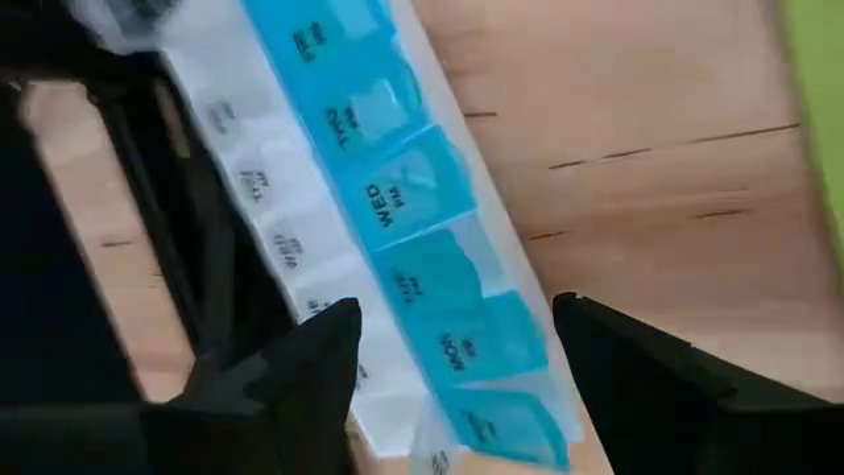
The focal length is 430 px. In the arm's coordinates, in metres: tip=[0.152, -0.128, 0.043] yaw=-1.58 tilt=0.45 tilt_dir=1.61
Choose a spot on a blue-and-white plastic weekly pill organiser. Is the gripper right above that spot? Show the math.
Blue-and-white plastic weekly pill organiser: pixel (397, 224)
Spot straight below the gripper: (512, 253)
Offset right in the image: about -0.039 m
Offset up in the image: about 0.009 m
Image right, in the arm's axes = (cos(yaw), sin(yaw)) = (cos(-1.58), sin(-1.58)) = (-0.009, -1.000)
Image up, in the arm's axes = (-sin(yaw), cos(yaw)) = (1.000, -0.009)
Move = offset right * image right + offset up * image up = -0.039 * (-0.009, -1.000) + 0.009 * (1.000, -0.009) = (0.009, 0.039) m
New position = tip + move = (0.152, -0.128) + (0.009, 0.039) = (0.161, -0.089) m
Distance to move = sqrt(0.009^2 + 0.039^2) = 0.040 m
Lined up (within 0.02 m)? 0.040 >= 0.02, so no
